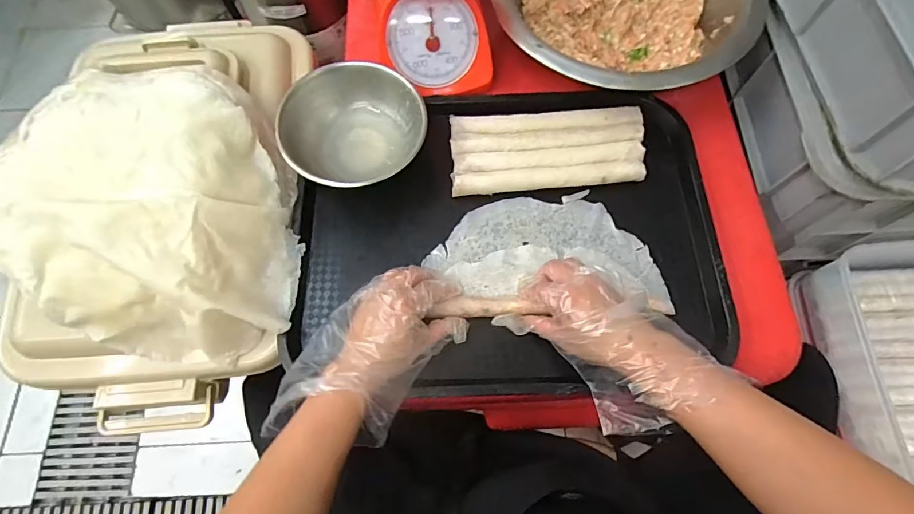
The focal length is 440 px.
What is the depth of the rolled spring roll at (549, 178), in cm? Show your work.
Edges: (452, 186), (645, 170)
Real size ~ 21.6 cm
Size in pixels = sqrt((645 - 452)**2 + (186 - 170)**2) = 194 px
Depth = focal length * real size / size in pixels = 440 * 21.6 / 194 = 49.0 cm
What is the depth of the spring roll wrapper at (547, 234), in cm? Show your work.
Edges: (422, 261), (666, 285)
Real size ~ 25.9 cm
Size in pixels = sqrt((666 - 422)**2 + (285 - 261)**2) = 245 px
Depth = focal length * real size / size in pixels = 440 * 25.9 / 245 = 46.5 cm
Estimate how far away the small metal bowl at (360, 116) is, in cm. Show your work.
Edges: (275, 124), (427, 124)
Real size ~ 16.8 cm
Size in pixels = 427 - 275 = 152 px
Depth = focal length * real size / size in pixels = 440 * 16.8 / 152 = 48.6 cm
